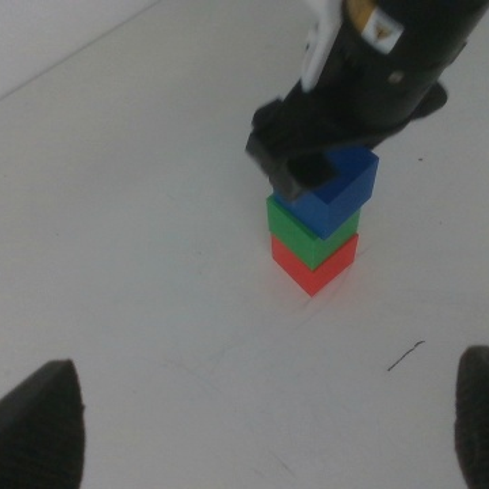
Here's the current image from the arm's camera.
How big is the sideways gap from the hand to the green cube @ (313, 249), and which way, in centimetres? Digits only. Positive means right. +4
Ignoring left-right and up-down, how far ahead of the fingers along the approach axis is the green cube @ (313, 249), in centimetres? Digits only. 30
